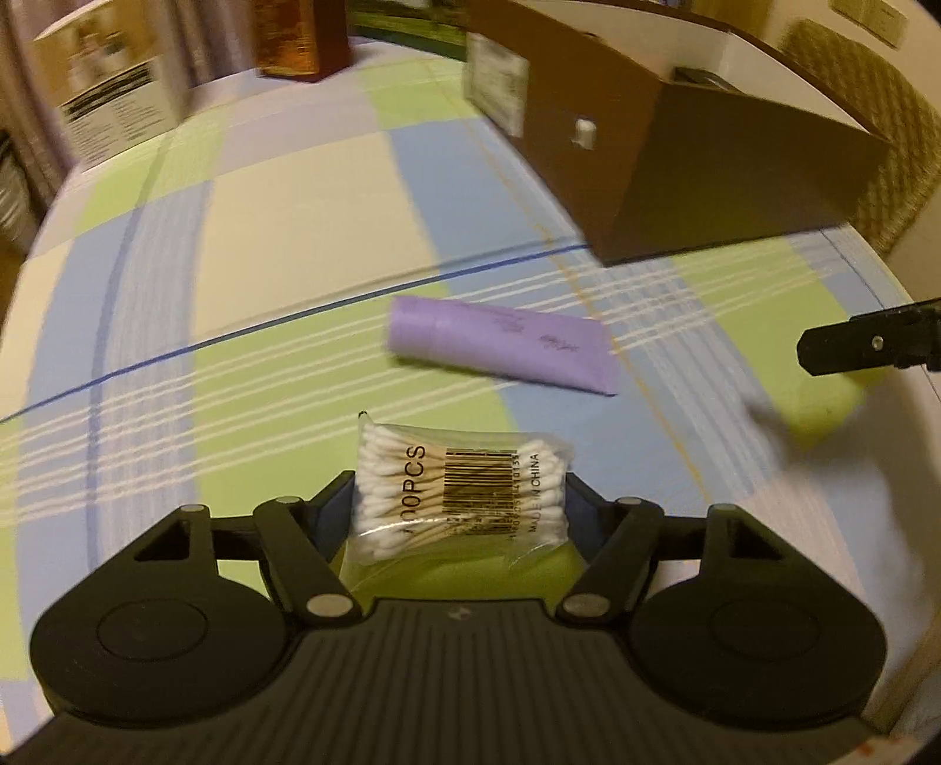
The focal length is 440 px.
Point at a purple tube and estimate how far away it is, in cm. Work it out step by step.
Position in the image: (500, 348)
Edge pixels: (499, 378), (511, 307)
Size in pixels = √((511 − 499)² + (378 − 307)²) = 72 px
Actual size ≈ 3.4 cm
Depth = focal length × actual size / size in pixels = 440 × 3.4 / 72 = 20.8 cm
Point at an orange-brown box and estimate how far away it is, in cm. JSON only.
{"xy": [306, 35], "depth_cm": 33.1}
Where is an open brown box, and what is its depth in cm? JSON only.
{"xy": [706, 147], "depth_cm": 18.0}
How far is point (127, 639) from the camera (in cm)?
4.1
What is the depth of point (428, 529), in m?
0.129
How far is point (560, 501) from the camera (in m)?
0.135
